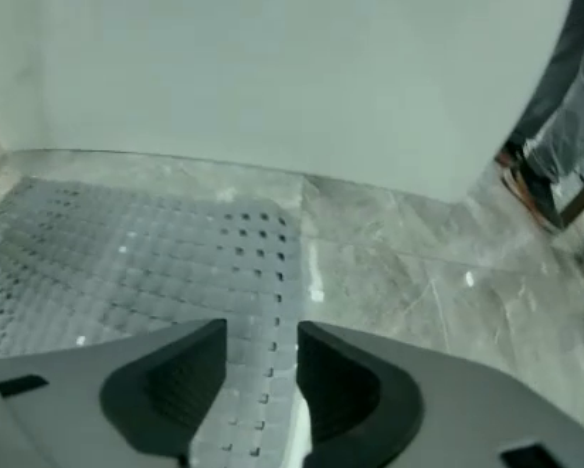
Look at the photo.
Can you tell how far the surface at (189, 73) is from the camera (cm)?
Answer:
23.9 cm.
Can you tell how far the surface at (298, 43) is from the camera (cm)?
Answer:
21.5 cm.
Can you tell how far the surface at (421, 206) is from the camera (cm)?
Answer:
40.5 cm.
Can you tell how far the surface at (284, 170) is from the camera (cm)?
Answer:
38.6 cm.
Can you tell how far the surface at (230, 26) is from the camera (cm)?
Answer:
19.4 cm.
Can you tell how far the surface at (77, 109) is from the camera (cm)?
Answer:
25.8 cm.
